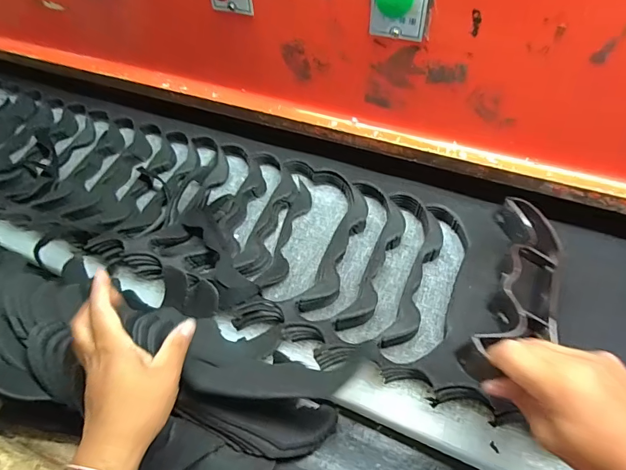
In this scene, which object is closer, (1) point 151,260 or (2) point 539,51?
(2) point 539,51

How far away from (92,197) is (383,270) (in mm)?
437

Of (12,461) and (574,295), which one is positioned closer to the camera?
(12,461)

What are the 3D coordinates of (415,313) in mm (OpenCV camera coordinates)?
(116, 88, 466)

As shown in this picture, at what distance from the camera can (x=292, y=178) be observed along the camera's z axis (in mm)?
610

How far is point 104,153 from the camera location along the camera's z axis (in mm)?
677

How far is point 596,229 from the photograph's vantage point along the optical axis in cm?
57.3

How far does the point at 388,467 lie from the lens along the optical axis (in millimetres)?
428

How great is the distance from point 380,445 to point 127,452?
0.26m

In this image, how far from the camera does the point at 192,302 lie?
49.7 centimetres

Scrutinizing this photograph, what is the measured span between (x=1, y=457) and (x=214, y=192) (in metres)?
0.38

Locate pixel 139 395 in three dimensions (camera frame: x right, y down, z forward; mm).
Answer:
(-135, 125, 322)

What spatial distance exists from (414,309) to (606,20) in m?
0.33

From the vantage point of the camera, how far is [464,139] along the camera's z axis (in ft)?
1.72

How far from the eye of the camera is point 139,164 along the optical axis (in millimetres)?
653

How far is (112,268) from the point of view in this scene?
21.72 inches

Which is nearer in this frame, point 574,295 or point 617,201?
point 617,201

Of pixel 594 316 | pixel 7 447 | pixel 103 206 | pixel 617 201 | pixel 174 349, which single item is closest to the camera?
pixel 174 349

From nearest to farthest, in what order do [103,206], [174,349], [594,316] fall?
[174,349] → [594,316] → [103,206]

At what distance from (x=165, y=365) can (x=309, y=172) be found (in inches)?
14.04

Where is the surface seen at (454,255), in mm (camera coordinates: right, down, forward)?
(184, 26, 541)

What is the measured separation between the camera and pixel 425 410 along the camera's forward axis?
0.42 metres

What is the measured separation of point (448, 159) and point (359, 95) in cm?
14.2
